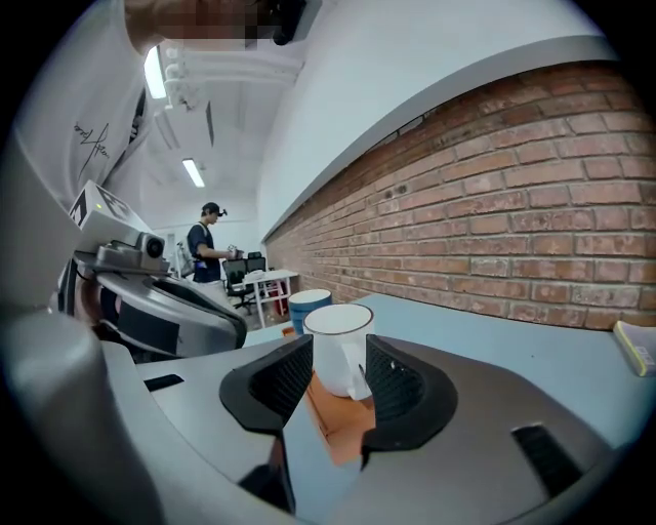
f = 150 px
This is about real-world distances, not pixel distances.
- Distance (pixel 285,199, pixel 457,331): 1556 millimetres
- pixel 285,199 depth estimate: 1406 millimetres
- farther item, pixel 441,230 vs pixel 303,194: pixel 303,194
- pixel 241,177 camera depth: 3342 millimetres
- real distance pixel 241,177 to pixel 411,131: 4279 millimetres
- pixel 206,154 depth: 2122 millimetres
